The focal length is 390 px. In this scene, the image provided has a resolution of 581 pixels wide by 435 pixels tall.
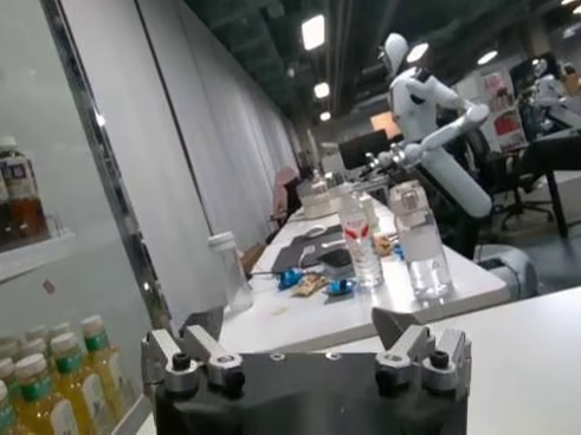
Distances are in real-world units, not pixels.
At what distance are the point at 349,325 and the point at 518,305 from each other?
10.20 inches

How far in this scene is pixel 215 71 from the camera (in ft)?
15.36

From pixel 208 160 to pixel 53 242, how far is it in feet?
9.64

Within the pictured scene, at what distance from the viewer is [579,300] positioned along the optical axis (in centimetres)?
53.2

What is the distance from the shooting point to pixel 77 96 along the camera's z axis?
96.5cm

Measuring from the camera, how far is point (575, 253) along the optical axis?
2.60 m

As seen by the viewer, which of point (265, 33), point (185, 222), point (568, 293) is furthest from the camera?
point (265, 33)

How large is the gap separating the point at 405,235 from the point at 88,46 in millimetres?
2336

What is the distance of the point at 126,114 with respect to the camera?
7.948 feet

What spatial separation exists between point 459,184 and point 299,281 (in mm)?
1483

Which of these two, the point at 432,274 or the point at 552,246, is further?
the point at 552,246

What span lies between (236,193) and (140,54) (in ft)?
5.27

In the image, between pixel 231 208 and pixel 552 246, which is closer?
pixel 552 246

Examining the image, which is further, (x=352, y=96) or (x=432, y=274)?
(x=352, y=96)

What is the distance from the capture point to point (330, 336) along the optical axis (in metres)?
0.67

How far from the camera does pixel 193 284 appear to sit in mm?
2629

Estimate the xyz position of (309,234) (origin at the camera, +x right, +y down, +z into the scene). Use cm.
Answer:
(7.9, 7.4, 167.1)

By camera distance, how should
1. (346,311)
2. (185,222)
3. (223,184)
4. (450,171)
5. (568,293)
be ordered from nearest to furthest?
(568,293) → (346,311) → (450,171) → (185,222) → (223,184)

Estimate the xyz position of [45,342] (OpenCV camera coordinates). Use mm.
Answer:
(-439, 223, 671)

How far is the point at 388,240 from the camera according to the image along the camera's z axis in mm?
1080

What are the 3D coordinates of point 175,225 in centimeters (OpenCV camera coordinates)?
(-79.0, 5.3, 264.0)

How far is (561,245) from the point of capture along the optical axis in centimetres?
279.8

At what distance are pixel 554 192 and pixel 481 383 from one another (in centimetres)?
298.3
